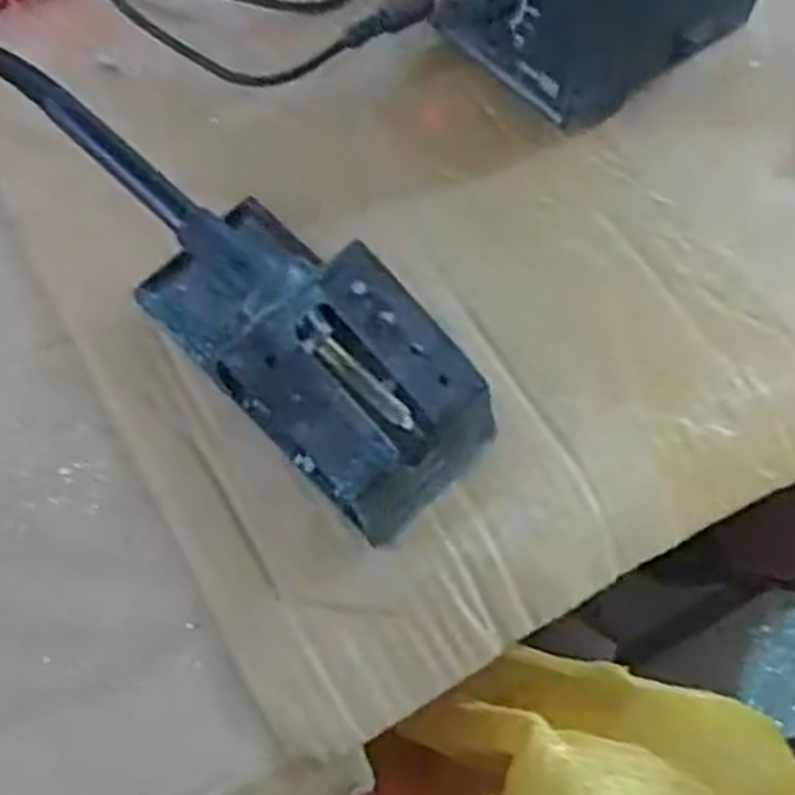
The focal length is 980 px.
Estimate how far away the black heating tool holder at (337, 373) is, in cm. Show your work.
Opposite edges: (194, 218), (452, 484)
True size ≈ 14.6 cm
Size in the image = √((452 - 194)² + (484 - 218)²) = 371 px
Depth = focal length · true size / size in the image = 980 · 14.6 / 371 = 38.6 cm
